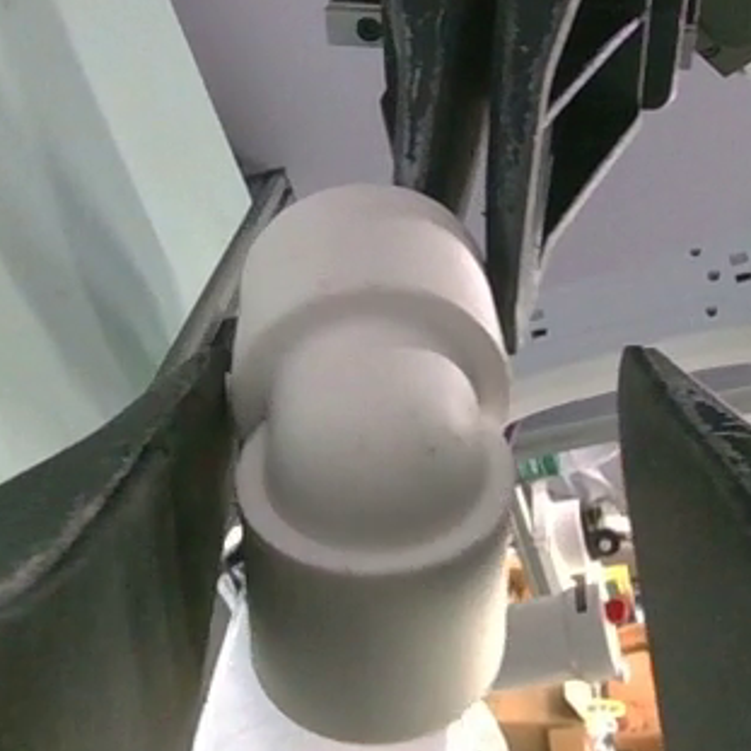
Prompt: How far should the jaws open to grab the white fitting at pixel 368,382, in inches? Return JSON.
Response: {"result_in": 1.2}

